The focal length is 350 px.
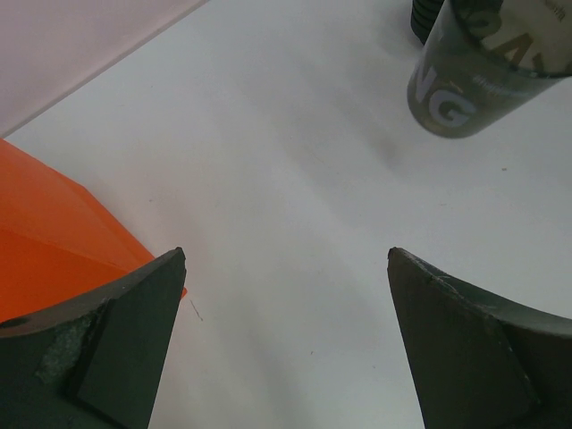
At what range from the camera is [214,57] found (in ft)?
1.530

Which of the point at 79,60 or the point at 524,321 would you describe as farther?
the point at 79,60

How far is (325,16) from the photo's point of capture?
45.3 centimetres

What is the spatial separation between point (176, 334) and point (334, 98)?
0.309 m

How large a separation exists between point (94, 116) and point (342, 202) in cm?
36.2

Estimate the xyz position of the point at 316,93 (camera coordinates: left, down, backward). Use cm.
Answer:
(-3.3, -14.7, -41.3)

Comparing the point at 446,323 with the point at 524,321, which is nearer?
the point at 524,321

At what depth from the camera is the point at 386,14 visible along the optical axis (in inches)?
17.10

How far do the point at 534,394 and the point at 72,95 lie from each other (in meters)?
0.599

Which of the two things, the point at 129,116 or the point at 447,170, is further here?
the point at 129,116

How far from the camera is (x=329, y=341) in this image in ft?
1.033

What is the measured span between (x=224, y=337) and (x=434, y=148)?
0.284m

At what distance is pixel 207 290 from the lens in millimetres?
355

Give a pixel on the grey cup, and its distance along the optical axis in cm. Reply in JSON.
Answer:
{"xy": [483, 75], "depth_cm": 18.1}

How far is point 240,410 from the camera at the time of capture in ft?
1.013

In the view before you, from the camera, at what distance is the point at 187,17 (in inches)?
19.90

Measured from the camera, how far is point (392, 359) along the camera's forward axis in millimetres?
299

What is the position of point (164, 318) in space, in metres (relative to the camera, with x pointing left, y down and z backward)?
(0.045, 0.036, -0.125)
